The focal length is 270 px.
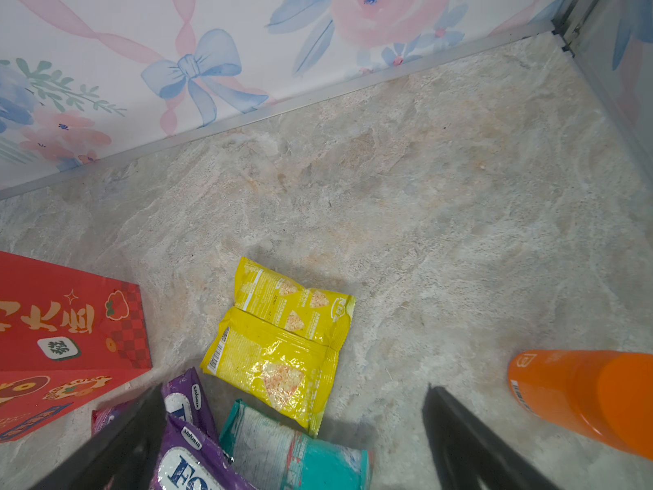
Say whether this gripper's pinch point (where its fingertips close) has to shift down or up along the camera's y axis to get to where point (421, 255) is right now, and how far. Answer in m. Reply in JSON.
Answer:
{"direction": "up", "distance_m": 0.040}

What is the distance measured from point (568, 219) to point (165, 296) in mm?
466

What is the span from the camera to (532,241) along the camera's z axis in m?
0.31

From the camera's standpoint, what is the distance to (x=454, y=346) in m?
0.28

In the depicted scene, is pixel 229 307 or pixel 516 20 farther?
pixel 516 20

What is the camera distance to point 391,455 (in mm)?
263

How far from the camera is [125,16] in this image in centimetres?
29.7

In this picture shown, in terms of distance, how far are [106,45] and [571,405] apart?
21.89 inches

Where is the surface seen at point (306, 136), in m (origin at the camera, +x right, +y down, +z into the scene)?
(-0.032, -0.143, 0.388)

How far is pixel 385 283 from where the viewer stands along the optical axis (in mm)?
311

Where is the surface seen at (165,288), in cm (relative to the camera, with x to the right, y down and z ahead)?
(-21.8, 5.5, 34.7)

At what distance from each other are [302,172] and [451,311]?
236 millimetres

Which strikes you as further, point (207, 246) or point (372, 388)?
point (207, 246)

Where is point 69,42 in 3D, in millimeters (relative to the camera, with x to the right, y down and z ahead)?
(-317, -235, 304)

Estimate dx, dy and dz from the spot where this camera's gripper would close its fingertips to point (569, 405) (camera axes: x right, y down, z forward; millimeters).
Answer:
(164, 44, 98)

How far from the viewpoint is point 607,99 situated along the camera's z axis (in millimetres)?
403

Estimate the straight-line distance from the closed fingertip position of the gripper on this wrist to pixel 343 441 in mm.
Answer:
222

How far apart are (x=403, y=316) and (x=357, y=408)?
98 mm

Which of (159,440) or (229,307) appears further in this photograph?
(229,307)

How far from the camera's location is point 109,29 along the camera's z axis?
0.996ft

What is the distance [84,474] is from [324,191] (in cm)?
32.8

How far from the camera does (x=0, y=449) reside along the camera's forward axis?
30.8cm

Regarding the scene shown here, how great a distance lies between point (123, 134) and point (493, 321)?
582mm

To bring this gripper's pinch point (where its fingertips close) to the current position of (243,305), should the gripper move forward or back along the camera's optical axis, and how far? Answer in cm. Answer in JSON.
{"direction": "forward", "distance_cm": 19.6}

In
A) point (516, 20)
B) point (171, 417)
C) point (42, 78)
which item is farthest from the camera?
point (516, 20)

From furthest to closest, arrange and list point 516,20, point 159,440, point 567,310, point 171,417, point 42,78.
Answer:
point 516,20 > point 42,78 > point 567,310 > point 171,417 > point 159,440

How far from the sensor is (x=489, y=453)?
0.243 ft
